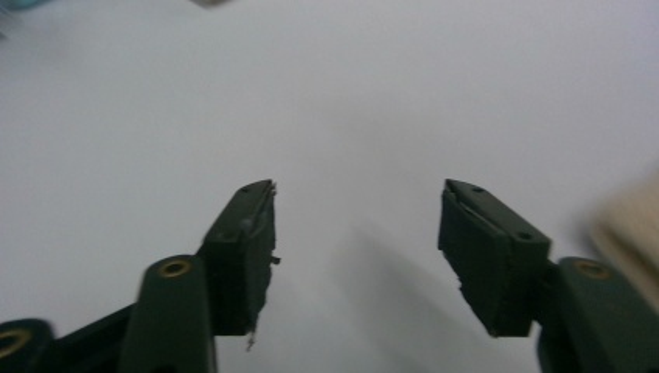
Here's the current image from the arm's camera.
i need the depth for pixel (456, 153)
I need it in centimetres. Just the number.
16.4

What's the distance to pixel (372, 271) from the camera position? I need it in centimetres. Just the number.
13.5

Answer this for the image: pixel (289, 104) closer to the camera than pixel (574, 195)? Write 1 for yes and 0 for no.
0

Camera distance of pixel (241, 344)? I need it in centimetres. Just the number.
12.3

what is distance between pixel (456, 153) and pixel (372, 271)
I need it in centimetres. Just the number.
7.3

